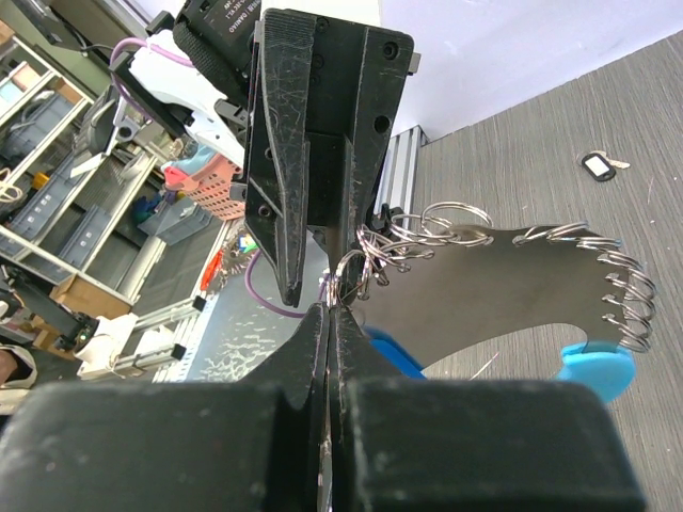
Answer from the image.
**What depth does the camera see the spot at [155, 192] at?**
About 4353 millimeters

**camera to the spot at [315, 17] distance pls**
About 176 millimeters

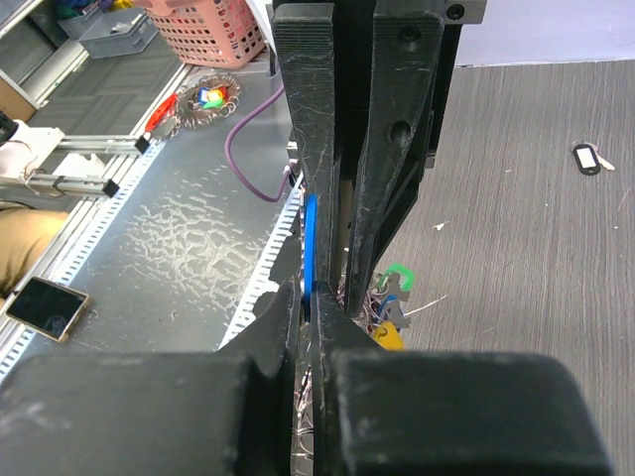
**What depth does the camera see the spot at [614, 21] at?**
About 562 millimeters

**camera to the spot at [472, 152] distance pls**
About 548 millimeters

